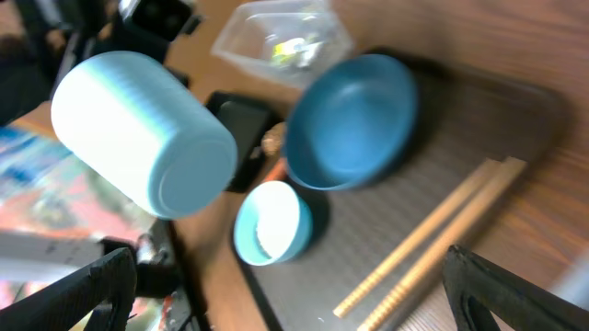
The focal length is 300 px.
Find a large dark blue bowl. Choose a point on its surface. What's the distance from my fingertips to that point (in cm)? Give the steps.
Where the fingertips would meet: at (291, 273), depth ≈ 9.5 cm
Large dark blue bowl: at (354, 114), depth ≈ 44.5 cm
Ahead = object depth - fingertip depth = 44.5 - 9.5 = 35.0 cm
Right of the fingertips ≈ 9.4 cm
Down from the fingertips ≈ -10.9 cm
Distance = √(ahead² + right² + down²) = √(35.0² + 9.4² + (-10.9)²) = 37.8 cm
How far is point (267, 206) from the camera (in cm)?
46.4
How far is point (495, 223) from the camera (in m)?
0.281
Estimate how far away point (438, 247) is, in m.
0.302
